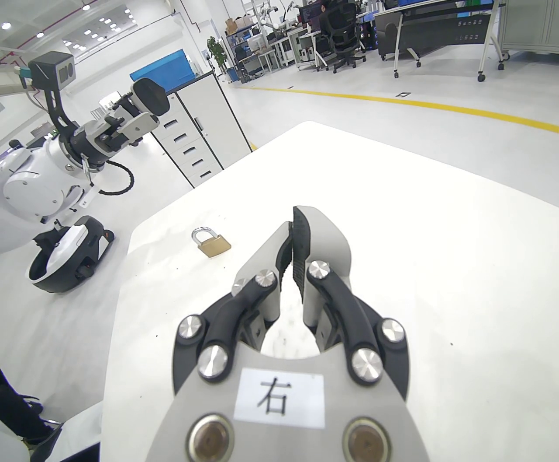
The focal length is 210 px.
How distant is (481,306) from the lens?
0.175 m

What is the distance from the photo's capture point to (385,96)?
228.3 cm

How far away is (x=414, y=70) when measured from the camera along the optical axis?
2497 millimetres

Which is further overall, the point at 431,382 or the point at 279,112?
the point at 279,112

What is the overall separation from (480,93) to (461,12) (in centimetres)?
92.9

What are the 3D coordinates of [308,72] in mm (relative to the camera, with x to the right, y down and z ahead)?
(552, -3422, 4734)

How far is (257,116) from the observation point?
360.8 cm

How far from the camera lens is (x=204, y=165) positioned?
2.158 m

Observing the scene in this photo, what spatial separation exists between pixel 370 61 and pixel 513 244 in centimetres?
455.4

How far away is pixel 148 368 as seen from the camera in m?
0.264

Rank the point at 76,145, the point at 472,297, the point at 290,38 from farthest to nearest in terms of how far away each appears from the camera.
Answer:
1. the point at 290,38
2. the point at 76,145
3. the point at 472,297

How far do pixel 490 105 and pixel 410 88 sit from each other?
0.909 meters

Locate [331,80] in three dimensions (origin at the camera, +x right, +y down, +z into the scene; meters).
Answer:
(0.817, -2.418, 3.556)

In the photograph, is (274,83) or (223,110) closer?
(223,110)

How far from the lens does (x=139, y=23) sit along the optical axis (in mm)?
4305

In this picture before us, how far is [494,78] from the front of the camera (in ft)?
5.726

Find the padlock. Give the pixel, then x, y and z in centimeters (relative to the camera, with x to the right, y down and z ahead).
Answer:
[210,243], at (-12.6, 4.1, 35.4)

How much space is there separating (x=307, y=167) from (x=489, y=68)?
283.6 centimetres
